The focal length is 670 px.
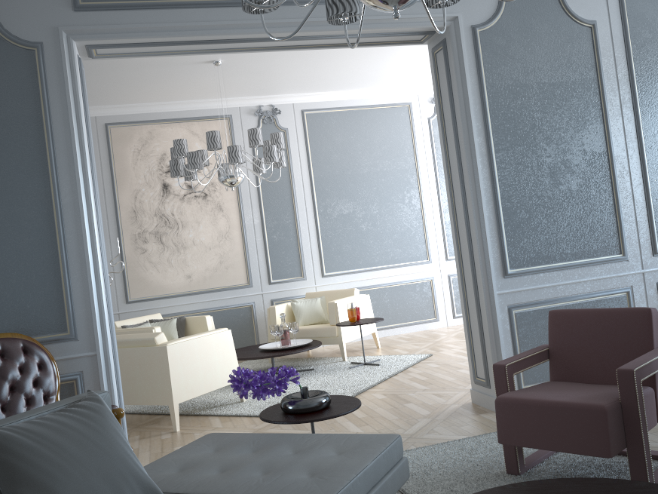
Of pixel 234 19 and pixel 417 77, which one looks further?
pixel 417 77

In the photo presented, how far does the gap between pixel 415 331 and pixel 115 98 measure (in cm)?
401

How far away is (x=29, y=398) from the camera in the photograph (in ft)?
9.53

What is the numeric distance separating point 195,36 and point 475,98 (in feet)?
5.18

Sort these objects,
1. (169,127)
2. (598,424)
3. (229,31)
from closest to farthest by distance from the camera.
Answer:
1. (598,424)
2. (229,31)
3. (169,127)

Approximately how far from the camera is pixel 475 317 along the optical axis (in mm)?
3895

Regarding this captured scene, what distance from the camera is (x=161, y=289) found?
683 cm

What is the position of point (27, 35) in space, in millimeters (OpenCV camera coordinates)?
(-1449, -1018, 3187)

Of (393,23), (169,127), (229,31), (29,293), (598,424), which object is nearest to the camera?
(598,424)

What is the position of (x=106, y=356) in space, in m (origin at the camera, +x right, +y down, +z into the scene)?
(-1.08, 0.53, 3.23)

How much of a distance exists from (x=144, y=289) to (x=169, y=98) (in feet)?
6.39

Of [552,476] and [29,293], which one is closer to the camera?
[552,476]

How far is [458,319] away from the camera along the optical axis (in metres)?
7.65

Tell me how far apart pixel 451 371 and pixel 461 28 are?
8.33 feet

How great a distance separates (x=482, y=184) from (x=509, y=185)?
0.17 m

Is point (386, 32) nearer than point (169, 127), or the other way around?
point (386, 32)

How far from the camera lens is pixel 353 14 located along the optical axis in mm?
2324

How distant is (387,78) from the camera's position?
704 cm

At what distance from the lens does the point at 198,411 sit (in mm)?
4689

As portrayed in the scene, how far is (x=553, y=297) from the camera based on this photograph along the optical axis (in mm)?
3854

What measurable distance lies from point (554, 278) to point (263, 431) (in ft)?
6.30

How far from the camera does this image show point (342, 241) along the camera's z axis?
24.1 feet

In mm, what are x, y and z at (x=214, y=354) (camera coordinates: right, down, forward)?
(-796, 748, 4639)
